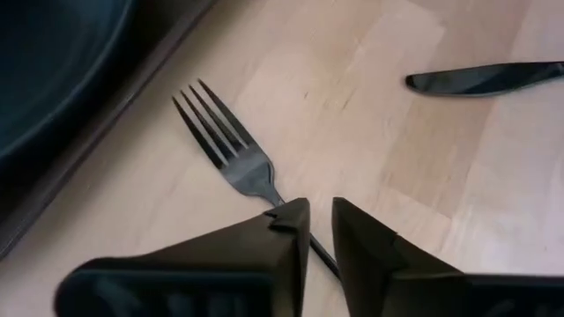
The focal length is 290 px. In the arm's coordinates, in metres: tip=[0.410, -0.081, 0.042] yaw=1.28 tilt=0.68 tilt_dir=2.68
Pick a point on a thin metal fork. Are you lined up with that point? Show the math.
Thin metal fork: pixel (240, 158)
Going straight down, the gripper lands at: (291, 223)
Offset right in the image ≈ -0.028 m
Offset up in the image ≈ 0.034 m
Image right, in the arm's axes = (cos(yaw), sin(yaw)) = (cos(1.28), sin(1.28)) = (0.287, 0.958)
Image up, in the arm's axes = (-sin(yaw), cos(yaw)) = (-0.958, 0.287)
Move = offset right * image right + offset up * image up = -0.028 * (0.287, 0.958) + 0.034 * (-0.958, 0.287) = (-0.041, -0.017) m
New position = tip + move = (0.410, -0.081) + (-0.041, -0.017) = (0.369, -0.098) m
Distance to move = sqrt((-0.041)^2 + (-0.017)^2) = 0.044 m
Lined up (within 0.02 m)? 0.044 >= 0.02, so no
